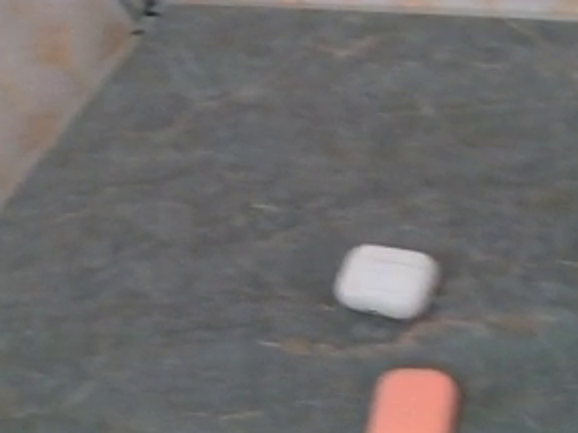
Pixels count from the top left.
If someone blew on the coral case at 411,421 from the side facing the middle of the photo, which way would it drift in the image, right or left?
right
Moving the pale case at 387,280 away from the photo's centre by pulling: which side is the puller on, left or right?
right
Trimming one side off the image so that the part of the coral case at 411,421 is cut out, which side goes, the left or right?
right
